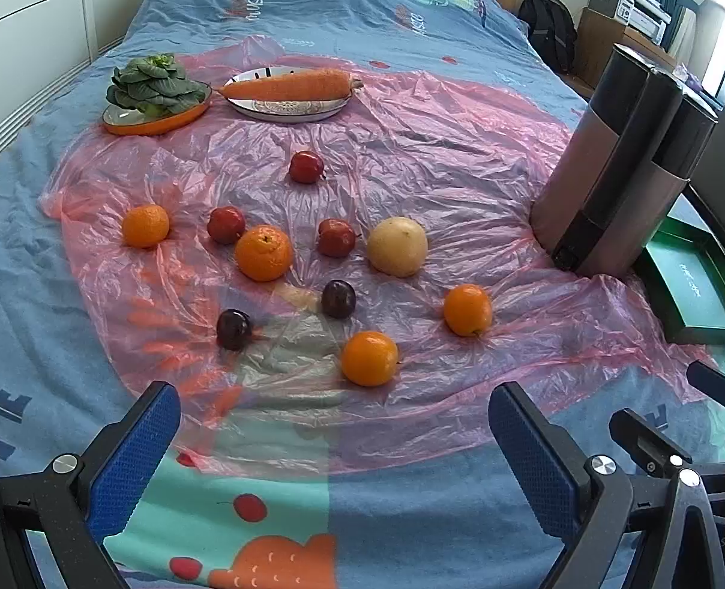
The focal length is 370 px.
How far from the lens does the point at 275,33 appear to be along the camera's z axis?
2.414ft

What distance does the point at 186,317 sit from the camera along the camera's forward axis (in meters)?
0.248

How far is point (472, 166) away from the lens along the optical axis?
414 mm

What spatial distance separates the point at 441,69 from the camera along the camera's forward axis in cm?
69.5

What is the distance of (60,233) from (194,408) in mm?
237

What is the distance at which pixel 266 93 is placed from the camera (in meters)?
0.439

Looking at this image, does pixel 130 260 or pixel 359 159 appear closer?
pixel 130 260

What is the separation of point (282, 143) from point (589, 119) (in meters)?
0.339

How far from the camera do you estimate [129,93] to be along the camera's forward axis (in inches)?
14.54

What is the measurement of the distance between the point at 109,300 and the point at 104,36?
1427 millimetres

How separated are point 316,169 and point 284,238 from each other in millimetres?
109

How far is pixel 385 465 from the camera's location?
0.695ft

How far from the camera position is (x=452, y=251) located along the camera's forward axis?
333 mm

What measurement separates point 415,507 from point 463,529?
0.038 metres

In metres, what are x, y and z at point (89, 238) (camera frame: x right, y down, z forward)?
(-0.246, -0.049, 0.265)

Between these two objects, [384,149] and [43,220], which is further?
[384,149]

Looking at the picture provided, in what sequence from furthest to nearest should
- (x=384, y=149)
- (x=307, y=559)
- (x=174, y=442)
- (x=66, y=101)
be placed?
(x=66, y=101)
(x=384, y=149)
(x=174, y=442)
(x=307, y=559)

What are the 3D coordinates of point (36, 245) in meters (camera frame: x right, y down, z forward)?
(-0.325, -0.045, 0.260)

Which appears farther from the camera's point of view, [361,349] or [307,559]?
[361,349]

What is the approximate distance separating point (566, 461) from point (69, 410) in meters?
0.282

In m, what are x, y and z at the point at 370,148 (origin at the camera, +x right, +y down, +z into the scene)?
(0.012, -0.172, 0.412)

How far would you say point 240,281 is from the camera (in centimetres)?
28.0

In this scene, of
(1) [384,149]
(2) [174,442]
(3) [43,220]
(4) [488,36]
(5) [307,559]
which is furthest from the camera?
(4) [488,36]
